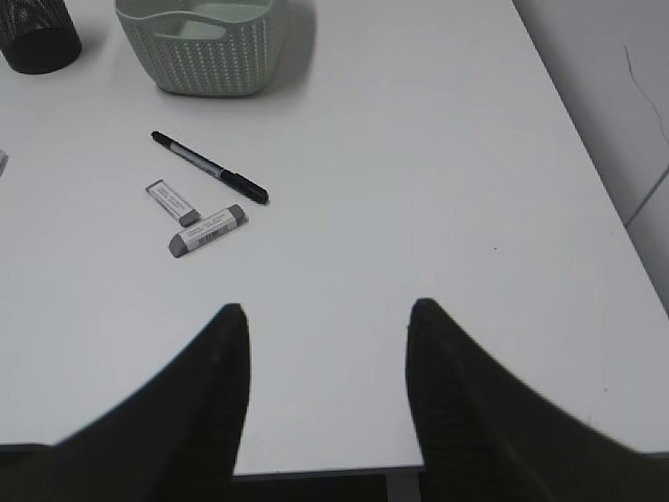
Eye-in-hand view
Compared with the point at (633, 211), is the point at (478, 374) farther from the camera? (Y/N)
N
How far is the point at (347, 472) to the point at (332, 435)?
Measured point to point, the point at (347, 472) and the point at (332, 435) are 23 mm apart.
I need to know if the point at (332, 435) is closer than 160 mm to the camera. (Y/N)
N
Which is closer to where the photo was taken from, the point at (438, 198) or the point at (347, 472)?
Of the point at (438, 198) and the point at (347, 472), the camera is closer to the point at (347, 472).
Tell me: the point at (315, 71) or the point at (390, 317), which is nearer the camera?
When the point at (315, 71) and the point at (390, 317) are compared by distance to the camera, the closer is the point at (390, 317).
